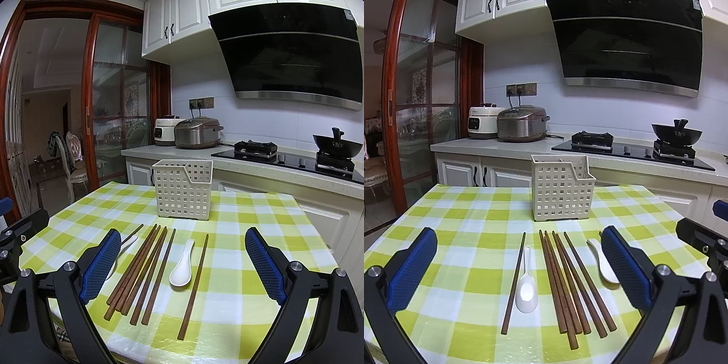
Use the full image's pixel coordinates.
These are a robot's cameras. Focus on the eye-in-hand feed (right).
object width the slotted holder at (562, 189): 14.9 centimetres
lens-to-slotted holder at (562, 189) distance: 44.9 centimetres
